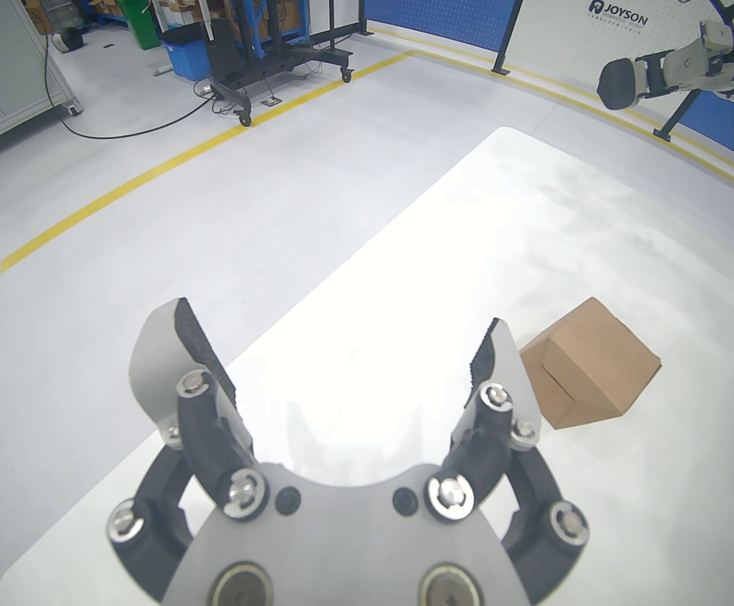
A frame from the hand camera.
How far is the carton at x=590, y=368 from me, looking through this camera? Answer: About 218 mm.
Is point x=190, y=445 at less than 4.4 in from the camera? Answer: Yes.
